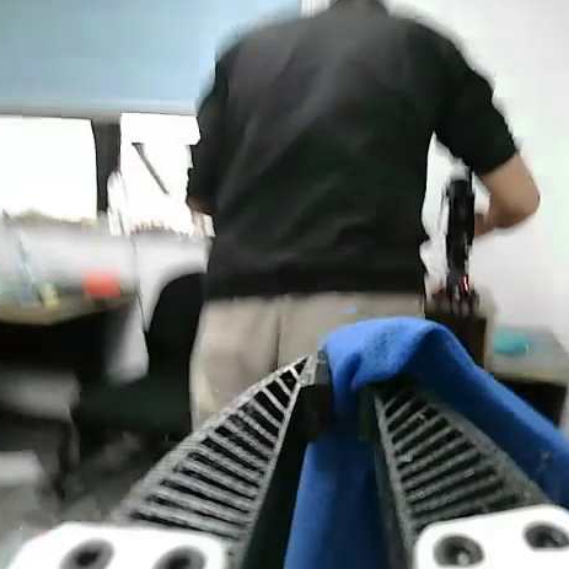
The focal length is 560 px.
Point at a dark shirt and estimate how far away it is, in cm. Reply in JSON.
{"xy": [322, 111], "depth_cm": 74.3}
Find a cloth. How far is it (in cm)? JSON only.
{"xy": [342, 459], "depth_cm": 13.3}
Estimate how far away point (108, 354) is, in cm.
206.1
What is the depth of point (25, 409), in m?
2.122
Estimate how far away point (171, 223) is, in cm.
200.9
